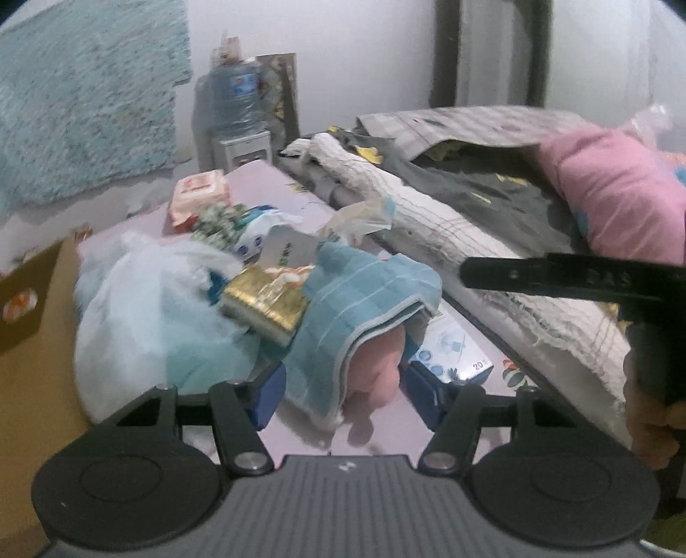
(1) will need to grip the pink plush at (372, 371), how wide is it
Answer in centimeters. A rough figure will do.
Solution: 3 centimetres
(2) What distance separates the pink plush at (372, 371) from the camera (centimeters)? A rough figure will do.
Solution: 22 centimetres
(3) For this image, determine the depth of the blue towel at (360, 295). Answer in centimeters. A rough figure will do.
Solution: 24 centimetres
